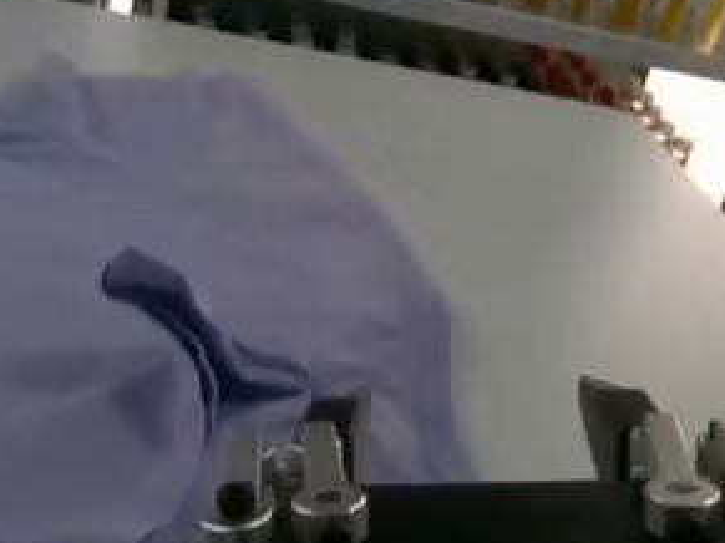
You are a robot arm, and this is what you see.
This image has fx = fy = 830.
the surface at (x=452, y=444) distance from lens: 33 centimeters
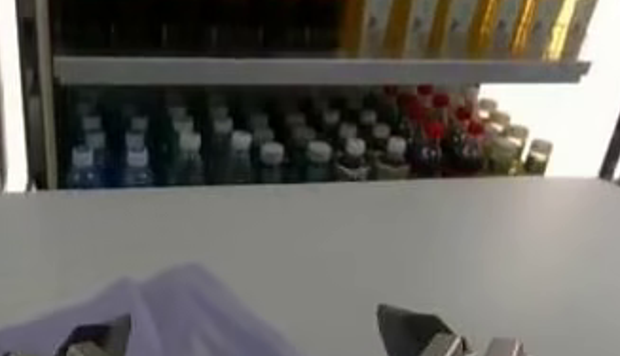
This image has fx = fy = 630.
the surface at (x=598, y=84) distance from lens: 190 centimeters
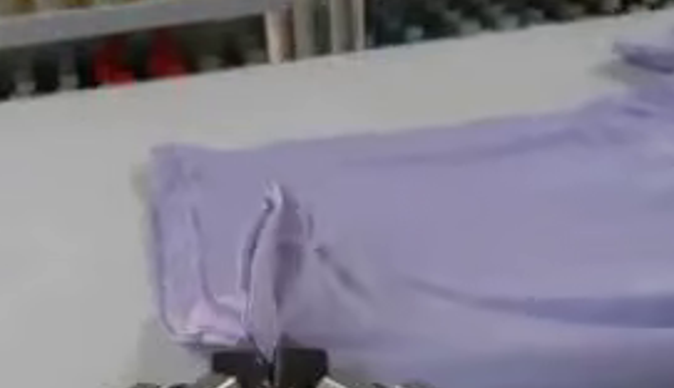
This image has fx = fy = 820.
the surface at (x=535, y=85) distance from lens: 59 centimeters
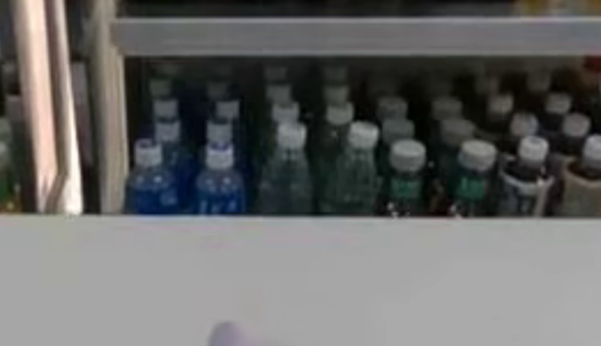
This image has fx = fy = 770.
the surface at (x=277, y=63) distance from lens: 106 centimeters
